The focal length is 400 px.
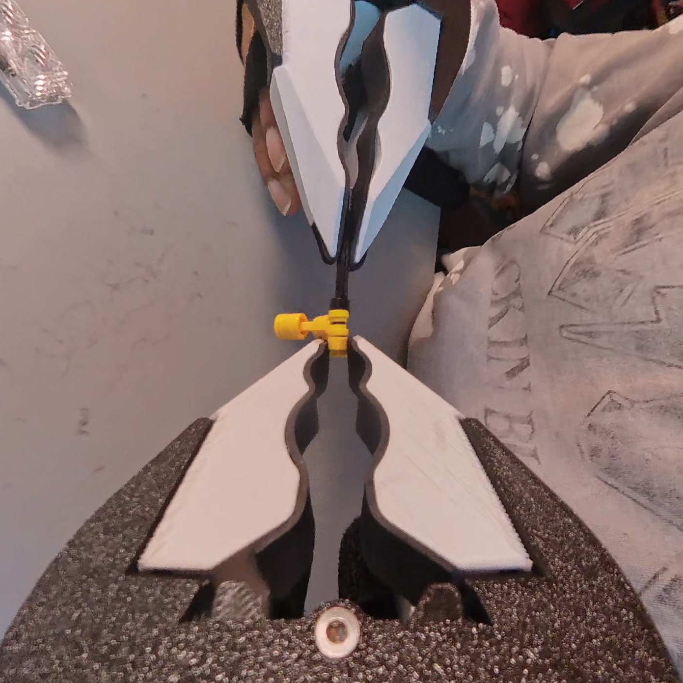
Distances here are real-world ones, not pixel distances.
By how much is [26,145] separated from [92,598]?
0.647 ft

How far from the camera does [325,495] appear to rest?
23.3 cm

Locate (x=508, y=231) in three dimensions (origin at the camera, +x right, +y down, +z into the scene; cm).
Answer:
(12.9, -8.1, 31.3)

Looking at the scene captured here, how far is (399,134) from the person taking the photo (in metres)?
0.158

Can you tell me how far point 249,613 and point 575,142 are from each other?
0.400 meters

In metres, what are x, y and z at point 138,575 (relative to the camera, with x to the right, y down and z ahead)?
(-0.032, 0.037, 0.059)

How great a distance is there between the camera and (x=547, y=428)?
0.714 ft

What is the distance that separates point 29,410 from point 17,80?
0.134 meters

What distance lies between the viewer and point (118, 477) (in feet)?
0.543

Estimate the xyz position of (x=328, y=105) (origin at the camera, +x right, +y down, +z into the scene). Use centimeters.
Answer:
(-0.4, -8.1, 14.9)

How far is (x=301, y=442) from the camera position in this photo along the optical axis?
0.099 meters

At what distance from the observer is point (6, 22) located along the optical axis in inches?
6.71

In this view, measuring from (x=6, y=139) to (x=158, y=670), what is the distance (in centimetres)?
21.3

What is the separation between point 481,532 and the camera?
0.066m

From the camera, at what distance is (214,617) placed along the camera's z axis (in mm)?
55

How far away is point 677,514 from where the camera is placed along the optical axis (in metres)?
0.169

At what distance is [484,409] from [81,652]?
23.4 cm
